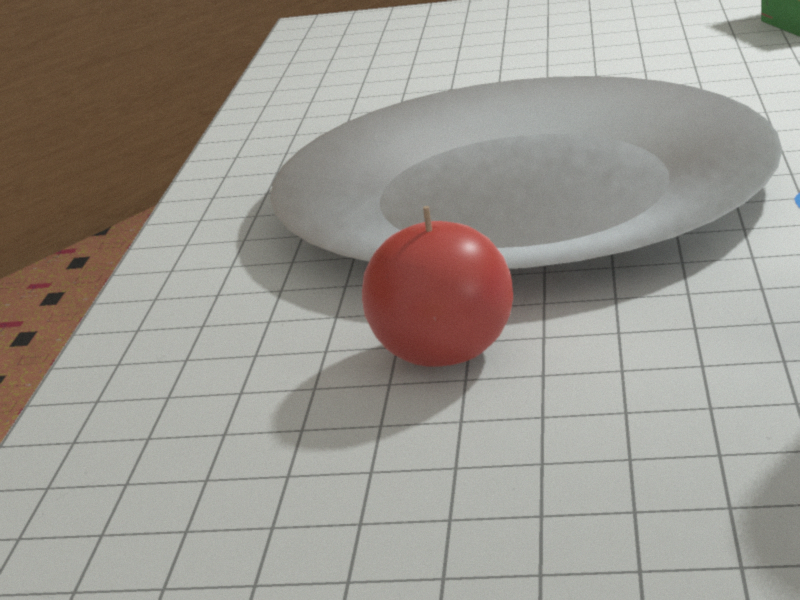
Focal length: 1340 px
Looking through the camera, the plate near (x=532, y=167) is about 72.5cm away.
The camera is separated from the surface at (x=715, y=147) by 69.6cm.
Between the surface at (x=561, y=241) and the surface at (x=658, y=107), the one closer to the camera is the surface at (x=561, y=241).
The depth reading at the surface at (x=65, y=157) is 276.1cm.
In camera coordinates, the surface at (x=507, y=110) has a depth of 79.0cm.
